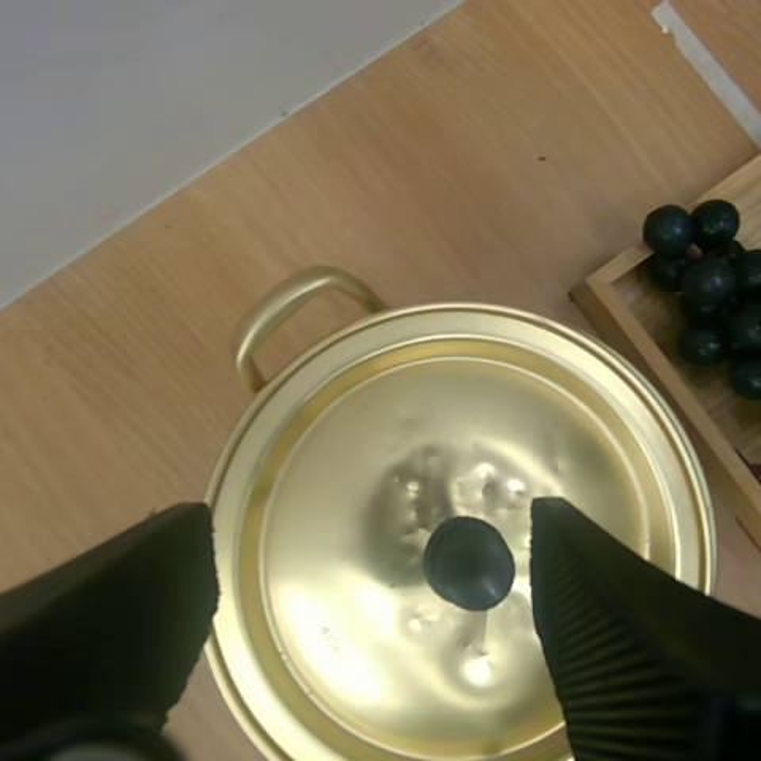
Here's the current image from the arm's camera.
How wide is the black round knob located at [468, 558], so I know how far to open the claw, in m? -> Approximately 0.03 metres.
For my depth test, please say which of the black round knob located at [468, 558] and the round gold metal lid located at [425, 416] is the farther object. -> the round gold metal lid
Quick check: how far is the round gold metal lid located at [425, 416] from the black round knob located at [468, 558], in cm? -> About 5 centimetres.
